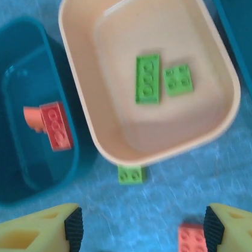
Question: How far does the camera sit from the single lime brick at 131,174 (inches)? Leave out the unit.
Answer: 11.5

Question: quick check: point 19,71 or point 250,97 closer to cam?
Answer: point 250,97

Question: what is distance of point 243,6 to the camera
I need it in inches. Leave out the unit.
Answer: 10.7

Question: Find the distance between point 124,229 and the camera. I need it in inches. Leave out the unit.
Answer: 12.3

